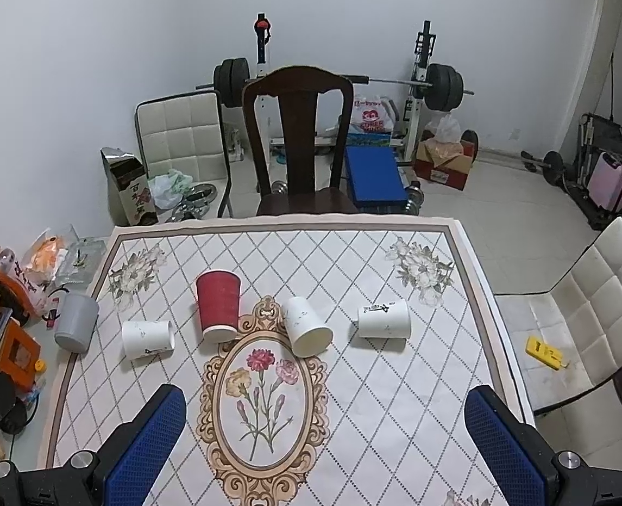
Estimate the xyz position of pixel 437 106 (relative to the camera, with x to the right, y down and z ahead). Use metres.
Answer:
(0.800, -0.975, 1.927)

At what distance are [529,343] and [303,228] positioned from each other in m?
0.804

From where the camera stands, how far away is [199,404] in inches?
19.93

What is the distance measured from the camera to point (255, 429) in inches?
18.85

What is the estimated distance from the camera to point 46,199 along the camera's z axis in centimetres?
79.5

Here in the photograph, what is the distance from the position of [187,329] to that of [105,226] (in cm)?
85.0

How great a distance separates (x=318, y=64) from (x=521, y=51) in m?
1.569

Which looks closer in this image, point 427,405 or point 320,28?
point 427,405

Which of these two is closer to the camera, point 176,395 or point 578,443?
point 176,395

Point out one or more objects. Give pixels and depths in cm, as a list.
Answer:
- bench [376,178]: 186.5 cm
- red cup [218,304]: 57.2 cm
- white cup [146,338]: 53.5 cm
- grey cup [76,321]: 54.7 cm
- white padded chair [594,318]: 79.5 cm

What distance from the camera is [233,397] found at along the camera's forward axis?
1.698 ft

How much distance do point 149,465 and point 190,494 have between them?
465 millimetres

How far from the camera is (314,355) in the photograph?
572mm

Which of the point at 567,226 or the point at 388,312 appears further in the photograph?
the point at 567,226

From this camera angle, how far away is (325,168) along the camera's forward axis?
2.174 meters

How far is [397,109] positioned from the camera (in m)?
2.333

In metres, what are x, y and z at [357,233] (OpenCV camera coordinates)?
(0.110, -0.047, 0.792)

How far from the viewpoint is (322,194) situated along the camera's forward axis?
150.1cm
